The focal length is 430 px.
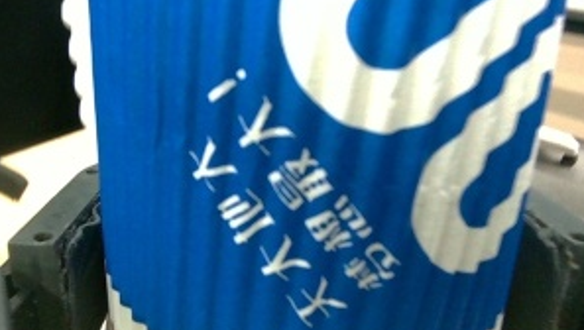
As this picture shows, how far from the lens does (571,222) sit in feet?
0.241

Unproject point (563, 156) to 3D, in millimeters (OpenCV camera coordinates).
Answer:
(1098, -38, 1843)

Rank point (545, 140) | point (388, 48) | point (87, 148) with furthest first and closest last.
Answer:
point (545, 140)
point (87, 148)
point (388, 48)

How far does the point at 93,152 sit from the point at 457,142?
596 millimetres

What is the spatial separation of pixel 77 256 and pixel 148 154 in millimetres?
26

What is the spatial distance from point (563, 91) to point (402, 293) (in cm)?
153.6

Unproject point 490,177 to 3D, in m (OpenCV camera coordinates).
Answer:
(0.024, 0.002, 0.055)

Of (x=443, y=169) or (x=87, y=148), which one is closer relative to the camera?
(x=443, y=169)

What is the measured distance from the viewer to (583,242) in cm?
6.8

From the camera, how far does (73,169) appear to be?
528 mm

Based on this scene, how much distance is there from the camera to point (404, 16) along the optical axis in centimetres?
4.3

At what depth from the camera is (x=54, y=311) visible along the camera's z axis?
0.064m

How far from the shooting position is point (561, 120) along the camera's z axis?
1.377m

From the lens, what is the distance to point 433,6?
0.143 ft

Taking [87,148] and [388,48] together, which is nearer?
[388,48]

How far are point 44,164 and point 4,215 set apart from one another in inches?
4.15

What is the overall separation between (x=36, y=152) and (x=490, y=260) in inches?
24.63

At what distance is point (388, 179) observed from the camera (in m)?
0.050

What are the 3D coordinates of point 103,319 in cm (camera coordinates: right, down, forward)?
(-3.5, 2.8, 7.6)

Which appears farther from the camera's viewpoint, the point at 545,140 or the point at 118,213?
the point at 545,140

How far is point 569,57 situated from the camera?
1.310 meters

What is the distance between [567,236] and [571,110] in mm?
1517

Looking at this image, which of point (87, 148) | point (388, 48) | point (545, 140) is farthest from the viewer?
point (545, 140)
